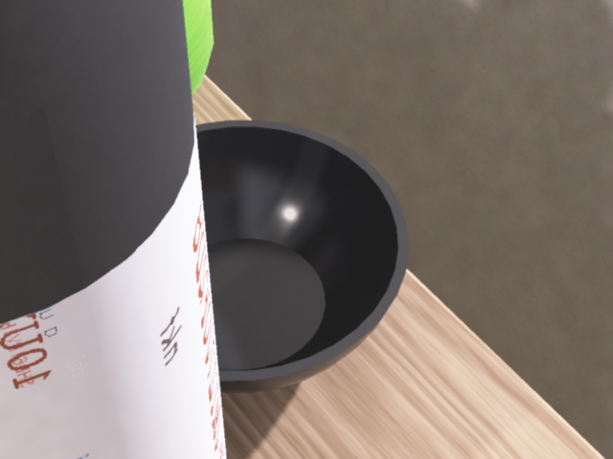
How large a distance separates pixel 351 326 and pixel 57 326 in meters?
0.17

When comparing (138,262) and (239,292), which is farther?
(239,292)

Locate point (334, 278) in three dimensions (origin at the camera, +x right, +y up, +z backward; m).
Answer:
(0.008, -0.015, -0.352)

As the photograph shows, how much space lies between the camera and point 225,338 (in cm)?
34.1

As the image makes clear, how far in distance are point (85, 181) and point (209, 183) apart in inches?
8.17

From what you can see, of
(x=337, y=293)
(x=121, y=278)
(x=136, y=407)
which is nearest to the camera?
(x=121, y=278)

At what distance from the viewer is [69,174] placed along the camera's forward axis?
0.15 metres

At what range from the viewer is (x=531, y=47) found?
0.75 meters

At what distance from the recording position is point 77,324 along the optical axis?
0.568 ft

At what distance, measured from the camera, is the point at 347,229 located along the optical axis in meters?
0.35

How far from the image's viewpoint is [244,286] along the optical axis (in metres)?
0.35

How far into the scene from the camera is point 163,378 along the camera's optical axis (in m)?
0.20

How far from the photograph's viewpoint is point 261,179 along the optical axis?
363 mm

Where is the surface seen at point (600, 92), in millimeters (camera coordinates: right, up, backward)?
(177, 83, -713)

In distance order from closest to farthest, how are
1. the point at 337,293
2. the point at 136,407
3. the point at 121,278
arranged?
the point at 121,278 < the point at 136,407 < the point at 337,293

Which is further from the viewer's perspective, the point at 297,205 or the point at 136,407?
the point at 297,205

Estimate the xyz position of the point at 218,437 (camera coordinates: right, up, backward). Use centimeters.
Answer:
(-1.9, -4.4, -25.0)

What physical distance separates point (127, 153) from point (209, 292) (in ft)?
0.20

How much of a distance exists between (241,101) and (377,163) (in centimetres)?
21.6

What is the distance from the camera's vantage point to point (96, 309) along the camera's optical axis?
174mm

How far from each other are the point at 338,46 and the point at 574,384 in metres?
0.32

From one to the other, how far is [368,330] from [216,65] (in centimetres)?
87.3
